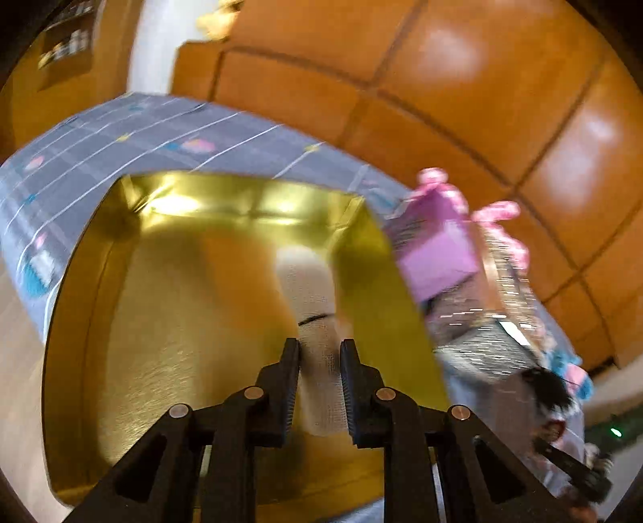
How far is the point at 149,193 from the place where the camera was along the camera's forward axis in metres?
0.201

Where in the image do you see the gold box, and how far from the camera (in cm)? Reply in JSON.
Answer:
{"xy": [141, 322], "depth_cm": 15.7}

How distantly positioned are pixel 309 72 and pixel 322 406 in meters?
0.581

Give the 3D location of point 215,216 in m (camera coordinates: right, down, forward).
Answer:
(-0.112, -0.069, 0.243)

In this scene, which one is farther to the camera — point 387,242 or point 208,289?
point 387,242

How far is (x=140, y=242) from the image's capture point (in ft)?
0.635

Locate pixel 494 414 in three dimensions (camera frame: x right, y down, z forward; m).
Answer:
(0.228, 0.173, 0.226)

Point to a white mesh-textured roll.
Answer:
[312,290]

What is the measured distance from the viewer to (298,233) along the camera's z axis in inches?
10.76

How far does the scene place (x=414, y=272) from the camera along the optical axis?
0.228 metres

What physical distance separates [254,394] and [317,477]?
0.127 m

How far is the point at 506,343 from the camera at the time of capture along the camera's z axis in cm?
17.1

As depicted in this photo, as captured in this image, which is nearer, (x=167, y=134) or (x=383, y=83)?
(x=167, y=134)

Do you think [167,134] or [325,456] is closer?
[325,456]

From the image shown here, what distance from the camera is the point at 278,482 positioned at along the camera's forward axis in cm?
12.8

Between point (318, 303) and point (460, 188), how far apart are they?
51.4 cm

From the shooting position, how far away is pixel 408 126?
41.8cm

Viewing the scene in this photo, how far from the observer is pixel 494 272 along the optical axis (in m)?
0.196

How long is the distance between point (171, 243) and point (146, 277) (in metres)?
0.044
